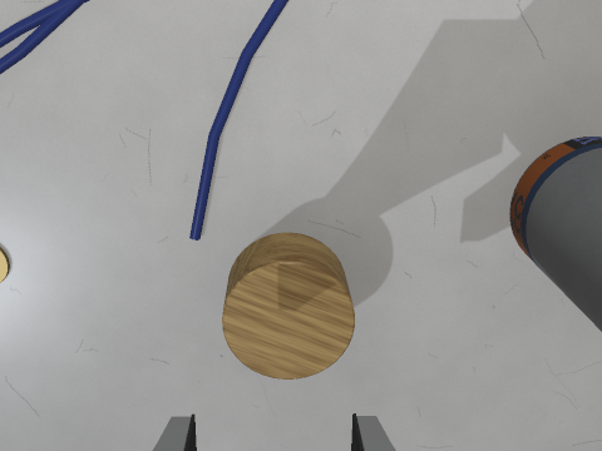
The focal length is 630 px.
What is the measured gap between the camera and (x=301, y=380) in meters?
0.266

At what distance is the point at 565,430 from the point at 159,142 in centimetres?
21.3

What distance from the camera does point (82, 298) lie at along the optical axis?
0.817ft

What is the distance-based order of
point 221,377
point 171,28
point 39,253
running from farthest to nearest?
point 221,377 → point 39,253 → point 171,28

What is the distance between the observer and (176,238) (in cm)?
24.2

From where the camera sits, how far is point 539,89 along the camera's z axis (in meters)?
0.228

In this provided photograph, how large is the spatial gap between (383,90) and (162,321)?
0.413 feet

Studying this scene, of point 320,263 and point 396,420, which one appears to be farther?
point 396,420

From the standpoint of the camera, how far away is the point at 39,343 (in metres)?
0.255

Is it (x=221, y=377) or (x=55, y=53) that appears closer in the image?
(x=55, y=53)

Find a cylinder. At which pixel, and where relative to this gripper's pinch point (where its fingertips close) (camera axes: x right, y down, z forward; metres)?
[287, 307], offset (0.003, -0.032, 0.041)

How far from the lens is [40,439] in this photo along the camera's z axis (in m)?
0.271

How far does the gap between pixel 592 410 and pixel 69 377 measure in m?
0.225

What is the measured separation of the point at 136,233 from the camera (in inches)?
9.46

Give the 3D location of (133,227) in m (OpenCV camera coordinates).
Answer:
(-0.065, 0.001, 0.239)

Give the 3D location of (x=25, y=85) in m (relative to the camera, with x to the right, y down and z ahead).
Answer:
(-0.098, -0.050, 0.220)

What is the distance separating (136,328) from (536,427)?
0.178 meters

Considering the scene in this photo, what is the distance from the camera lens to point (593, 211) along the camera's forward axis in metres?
0.186
